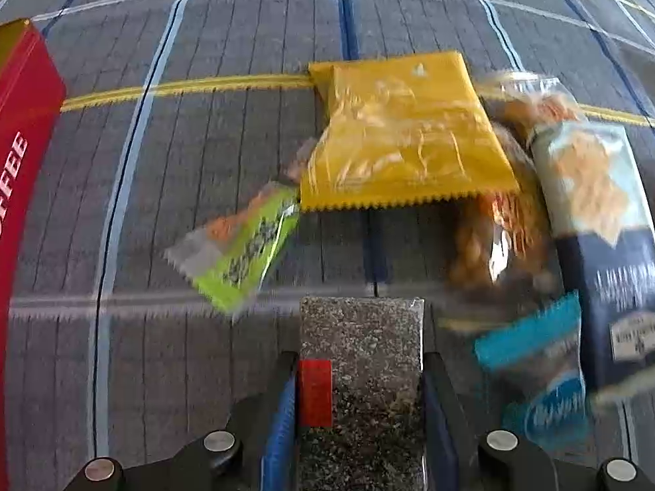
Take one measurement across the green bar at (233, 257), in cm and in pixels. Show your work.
Real size ≈ 4.4 cm
Endpoints: (194, 288), (299, 207)
Apparent size = √((299 − 194)² + (288 − 207)²) = 133 px
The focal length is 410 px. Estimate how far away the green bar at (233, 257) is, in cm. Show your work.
Distance = focal length × real size / apparent size = 410 × 4.4 / 133 = 13.6 cm
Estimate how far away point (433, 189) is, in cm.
13.2
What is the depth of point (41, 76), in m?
0.135
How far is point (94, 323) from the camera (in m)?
0.124
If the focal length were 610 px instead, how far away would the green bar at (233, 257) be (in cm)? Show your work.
Distance = focal length × real size / apparent size = 610 × 4.4 / 133 = 20.2 cm
